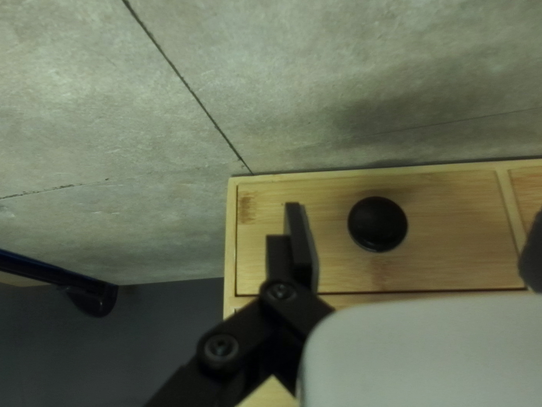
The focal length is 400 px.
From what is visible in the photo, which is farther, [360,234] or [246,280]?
[246,280]

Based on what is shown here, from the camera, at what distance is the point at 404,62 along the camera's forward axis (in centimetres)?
17.3

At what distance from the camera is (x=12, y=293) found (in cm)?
67.2

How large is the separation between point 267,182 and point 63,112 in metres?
0.12

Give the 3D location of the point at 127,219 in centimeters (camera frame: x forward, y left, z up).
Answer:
(34.0, 12.4, -1.4)

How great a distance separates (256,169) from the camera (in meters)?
0.26

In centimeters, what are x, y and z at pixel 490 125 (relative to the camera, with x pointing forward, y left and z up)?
(21.9, -11.6, 4.1)

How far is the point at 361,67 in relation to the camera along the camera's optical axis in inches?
6.86

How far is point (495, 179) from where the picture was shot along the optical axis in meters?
0.24

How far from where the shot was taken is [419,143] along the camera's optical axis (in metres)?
0.23

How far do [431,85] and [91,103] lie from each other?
0.16 m

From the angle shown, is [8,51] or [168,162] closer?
[8,51]

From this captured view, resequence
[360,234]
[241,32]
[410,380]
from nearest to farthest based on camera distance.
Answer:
[410,380], [241,32], [360,234]

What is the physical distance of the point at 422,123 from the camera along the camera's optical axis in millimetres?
216

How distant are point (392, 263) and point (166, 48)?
6.37 inches

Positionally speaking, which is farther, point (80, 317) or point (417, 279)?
point (80, 317)

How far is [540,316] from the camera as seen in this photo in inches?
3.13

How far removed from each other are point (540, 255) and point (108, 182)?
242 mm

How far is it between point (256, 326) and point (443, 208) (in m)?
0.17

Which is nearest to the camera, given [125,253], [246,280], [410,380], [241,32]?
[410,380]

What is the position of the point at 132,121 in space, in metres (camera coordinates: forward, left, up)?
(0.205, 0.072, 0.042)

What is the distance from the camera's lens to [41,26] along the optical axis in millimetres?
147

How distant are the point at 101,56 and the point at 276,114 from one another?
0.09 metres
